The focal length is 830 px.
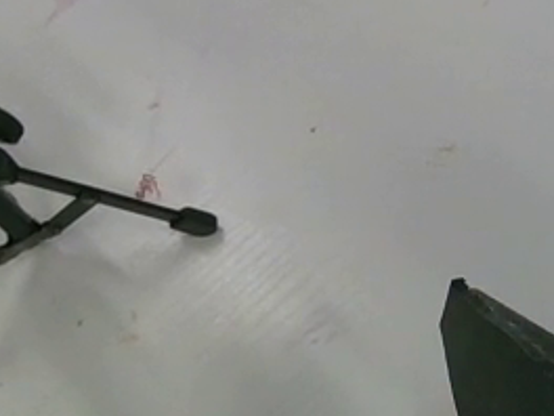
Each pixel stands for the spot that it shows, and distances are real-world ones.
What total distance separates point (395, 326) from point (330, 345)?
0.03 m

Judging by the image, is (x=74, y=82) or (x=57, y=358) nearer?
(x=57, y=358)

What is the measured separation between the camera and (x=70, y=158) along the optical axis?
0.44 metres

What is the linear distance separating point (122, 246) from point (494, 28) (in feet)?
0.73

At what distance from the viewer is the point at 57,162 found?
44.5cm

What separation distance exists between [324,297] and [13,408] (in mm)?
157

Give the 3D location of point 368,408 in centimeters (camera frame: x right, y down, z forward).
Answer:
(3.9, 8.7, 36.1)

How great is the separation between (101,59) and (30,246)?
0.12 m

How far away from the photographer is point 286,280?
39.3 centimetres

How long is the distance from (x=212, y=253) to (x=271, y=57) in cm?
11.7

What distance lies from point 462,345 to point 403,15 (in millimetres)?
337

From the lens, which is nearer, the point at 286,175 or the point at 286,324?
the point at 286,324

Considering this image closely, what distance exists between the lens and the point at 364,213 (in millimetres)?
402

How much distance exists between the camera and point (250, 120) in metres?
0.44

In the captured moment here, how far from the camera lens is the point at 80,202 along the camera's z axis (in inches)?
15.98

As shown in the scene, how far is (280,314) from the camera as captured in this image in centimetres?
38.6

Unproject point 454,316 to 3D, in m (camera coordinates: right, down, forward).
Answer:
(0.031, 0.019, 0.144)

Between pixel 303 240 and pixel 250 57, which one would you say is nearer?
pixel 303 240

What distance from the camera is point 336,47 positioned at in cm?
44.7

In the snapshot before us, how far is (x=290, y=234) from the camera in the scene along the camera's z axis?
1.322 ft

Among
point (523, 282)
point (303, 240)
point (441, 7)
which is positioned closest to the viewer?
point (523, 282)

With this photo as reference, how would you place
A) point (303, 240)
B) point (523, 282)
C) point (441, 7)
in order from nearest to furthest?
1. point (523, 282)
2. point (303, 240)
3. point (441, 7)

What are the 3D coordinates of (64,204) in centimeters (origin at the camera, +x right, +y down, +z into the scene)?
(-11.3, -0.2, 43.1)
